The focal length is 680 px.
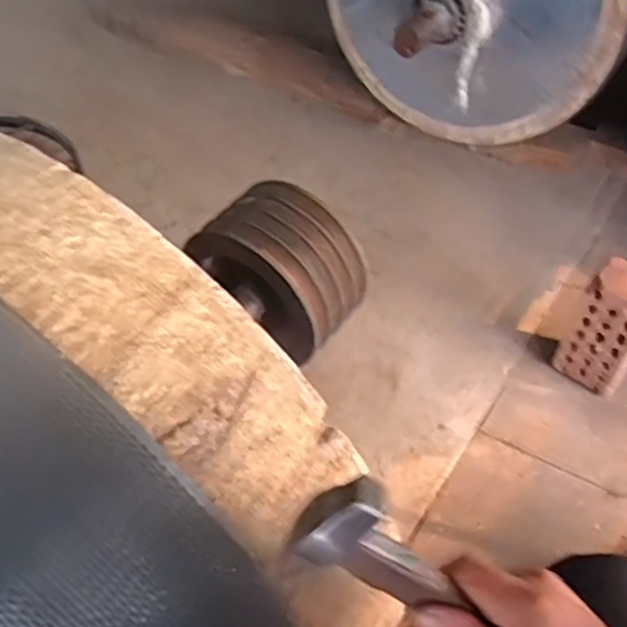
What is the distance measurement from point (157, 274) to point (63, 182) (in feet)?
0.28

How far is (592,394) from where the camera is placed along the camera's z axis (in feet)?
3.67

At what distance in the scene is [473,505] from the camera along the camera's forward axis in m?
1.01

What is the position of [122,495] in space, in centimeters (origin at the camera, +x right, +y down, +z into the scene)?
(-10.0, 9.6, 36.2)

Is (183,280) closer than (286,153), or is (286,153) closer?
(183,280)

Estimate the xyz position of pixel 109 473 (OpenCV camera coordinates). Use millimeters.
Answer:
(-107, 84, 363)

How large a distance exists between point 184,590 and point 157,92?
5.070 feet

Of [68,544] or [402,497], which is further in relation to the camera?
[402,497]

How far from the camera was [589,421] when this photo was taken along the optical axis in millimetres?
1081

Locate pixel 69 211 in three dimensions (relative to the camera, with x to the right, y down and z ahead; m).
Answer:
(-0.148, -0.062, 0.419)

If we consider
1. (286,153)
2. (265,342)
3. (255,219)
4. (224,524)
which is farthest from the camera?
(286,153)

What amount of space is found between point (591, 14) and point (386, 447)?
30.99 inches

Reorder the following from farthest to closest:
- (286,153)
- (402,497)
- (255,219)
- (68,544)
1. (286,153)
2. (402,497)
3. (255,219)
4. (68,544)

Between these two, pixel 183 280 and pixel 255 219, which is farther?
pixel 255 219

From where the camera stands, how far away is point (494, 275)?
1286 millimetres

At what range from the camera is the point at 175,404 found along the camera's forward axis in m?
0.39

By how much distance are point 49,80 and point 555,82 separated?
1.24 metres

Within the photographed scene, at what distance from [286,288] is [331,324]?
0.07 m

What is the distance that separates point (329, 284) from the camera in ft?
2.44

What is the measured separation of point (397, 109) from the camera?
1457 mm

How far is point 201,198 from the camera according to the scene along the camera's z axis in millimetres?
1459

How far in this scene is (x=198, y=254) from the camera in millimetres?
778

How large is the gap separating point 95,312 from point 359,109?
4.423ft
